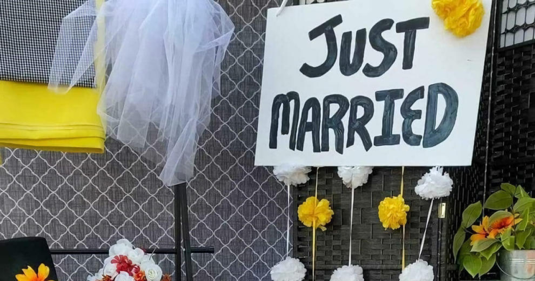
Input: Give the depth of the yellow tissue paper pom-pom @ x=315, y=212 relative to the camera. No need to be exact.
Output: Approximately 1.6 m
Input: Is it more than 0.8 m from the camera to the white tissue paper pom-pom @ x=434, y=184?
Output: Yes
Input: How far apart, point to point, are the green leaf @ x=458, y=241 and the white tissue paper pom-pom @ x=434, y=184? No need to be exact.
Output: Approximately 0.2 m
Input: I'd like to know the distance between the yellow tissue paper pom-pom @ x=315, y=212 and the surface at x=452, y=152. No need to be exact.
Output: Approximately 0.4 m
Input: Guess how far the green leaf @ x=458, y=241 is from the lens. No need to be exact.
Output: Approximately 1.6 m
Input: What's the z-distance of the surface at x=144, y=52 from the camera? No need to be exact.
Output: Approximately 1.4 m
